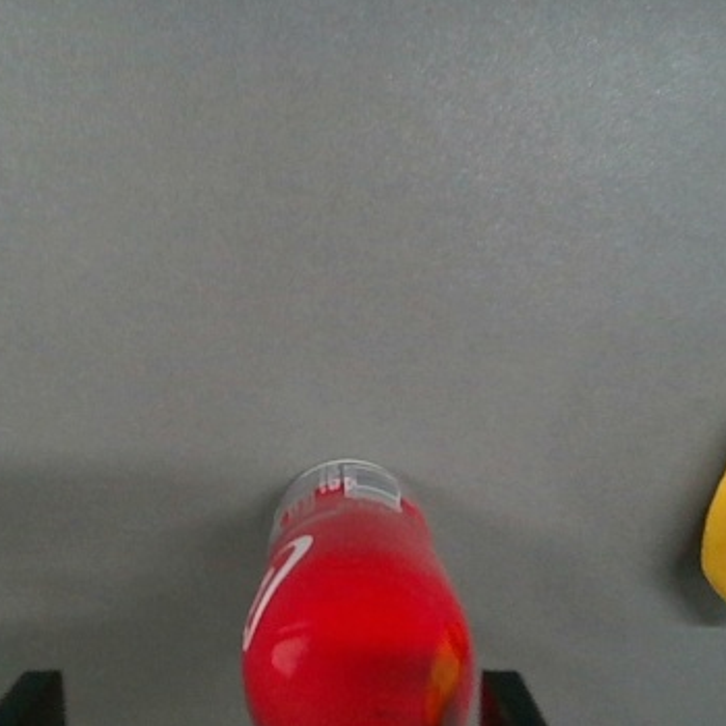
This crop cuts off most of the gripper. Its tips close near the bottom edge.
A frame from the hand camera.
Question: side-to-side offset of the bottle from fingertips
[millimetres] Roughly is fine.
Answer: Right 17 mm.

Question: In the gripper frame, how far must I translate up or down so I'm aligned with the bottle, in millimetres? Roughly is fine.
Answer: Up 17 mm.

